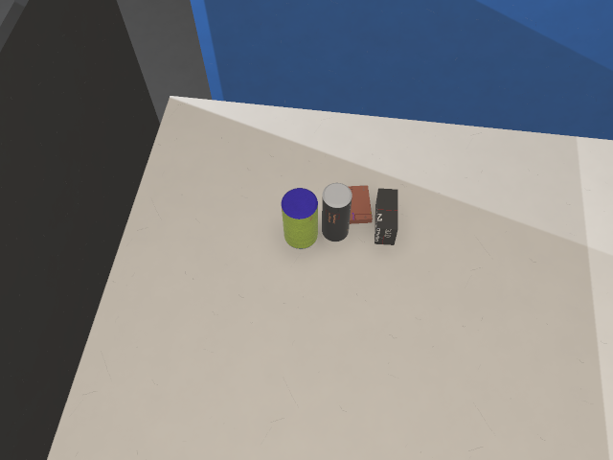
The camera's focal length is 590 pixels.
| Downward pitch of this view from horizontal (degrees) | 60 |
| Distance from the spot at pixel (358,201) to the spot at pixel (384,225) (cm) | 10 |
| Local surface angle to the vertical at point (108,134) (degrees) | 0 |
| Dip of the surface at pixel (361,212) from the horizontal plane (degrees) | 0 |
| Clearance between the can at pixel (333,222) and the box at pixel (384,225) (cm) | 5 |
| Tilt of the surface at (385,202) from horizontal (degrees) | 0 |
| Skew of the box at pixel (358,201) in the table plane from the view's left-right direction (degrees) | 87 |
